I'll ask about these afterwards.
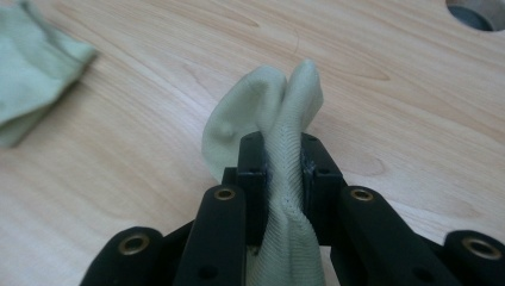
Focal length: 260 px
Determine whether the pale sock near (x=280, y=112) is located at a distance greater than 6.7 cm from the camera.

Yes

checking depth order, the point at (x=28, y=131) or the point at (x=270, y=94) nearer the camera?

The point at (x=270, y=94)

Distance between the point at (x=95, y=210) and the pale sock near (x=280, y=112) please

10.8 cm

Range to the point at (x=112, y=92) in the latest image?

16.3 cm

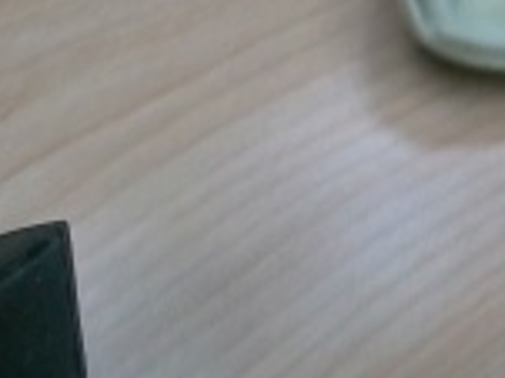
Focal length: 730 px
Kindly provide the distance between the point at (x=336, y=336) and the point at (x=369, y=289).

1.2 cm

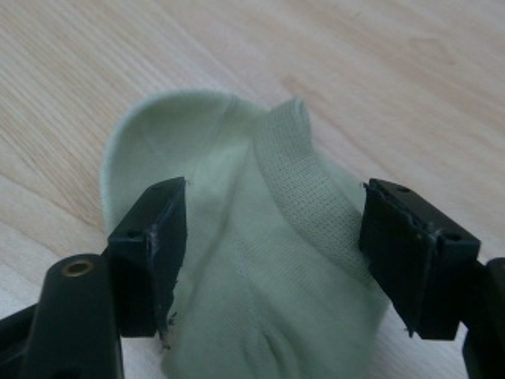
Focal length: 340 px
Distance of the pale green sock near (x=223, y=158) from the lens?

10.5 cm

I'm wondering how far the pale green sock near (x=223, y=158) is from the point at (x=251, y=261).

3.3 cm

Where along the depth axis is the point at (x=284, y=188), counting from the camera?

10.9 cm

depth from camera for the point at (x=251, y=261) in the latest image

8.9 cm

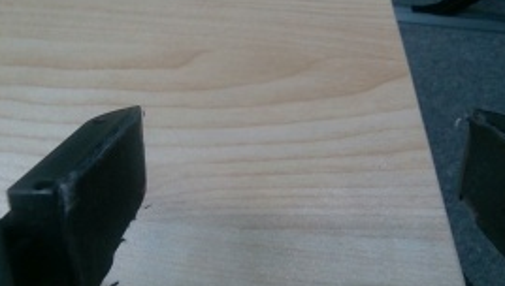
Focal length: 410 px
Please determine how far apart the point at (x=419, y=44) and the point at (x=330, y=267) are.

123.8 cm

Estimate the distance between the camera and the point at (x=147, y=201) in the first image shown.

13.6 cm

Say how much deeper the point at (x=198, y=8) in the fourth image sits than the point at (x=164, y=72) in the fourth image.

3.2 cm

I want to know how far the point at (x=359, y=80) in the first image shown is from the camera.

17.3 cm

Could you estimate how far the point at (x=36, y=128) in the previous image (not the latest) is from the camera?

12.8 cm

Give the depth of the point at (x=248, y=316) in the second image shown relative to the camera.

13.9 cm

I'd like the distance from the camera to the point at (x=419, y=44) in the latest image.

121.3 cm

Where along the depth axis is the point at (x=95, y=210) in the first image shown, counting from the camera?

13.3 cm

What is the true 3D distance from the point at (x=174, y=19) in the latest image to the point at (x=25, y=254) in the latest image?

15.7 cm

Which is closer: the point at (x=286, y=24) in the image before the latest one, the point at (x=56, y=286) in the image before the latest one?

The point at (x=56, y=286) in the image before the latest one

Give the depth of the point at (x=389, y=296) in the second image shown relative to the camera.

14.1 cm

